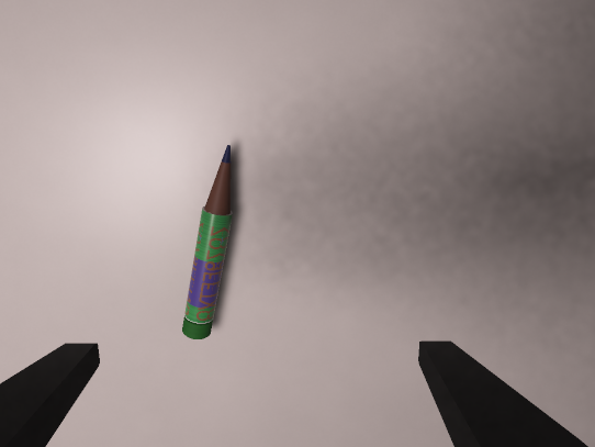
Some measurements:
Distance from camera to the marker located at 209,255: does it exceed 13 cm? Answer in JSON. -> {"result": true}
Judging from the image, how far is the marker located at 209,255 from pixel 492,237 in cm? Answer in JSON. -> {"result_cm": 13.7}
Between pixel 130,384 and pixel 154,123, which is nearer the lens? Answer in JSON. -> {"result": "pixel 154,123"}
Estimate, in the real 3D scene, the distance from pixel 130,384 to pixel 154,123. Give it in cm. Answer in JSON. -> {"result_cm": 14.0}
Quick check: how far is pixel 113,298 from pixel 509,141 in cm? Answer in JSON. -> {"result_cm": 20.7}
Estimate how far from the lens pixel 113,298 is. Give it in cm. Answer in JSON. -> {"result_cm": 22.8}
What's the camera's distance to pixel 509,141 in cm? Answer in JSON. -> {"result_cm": 20.4}
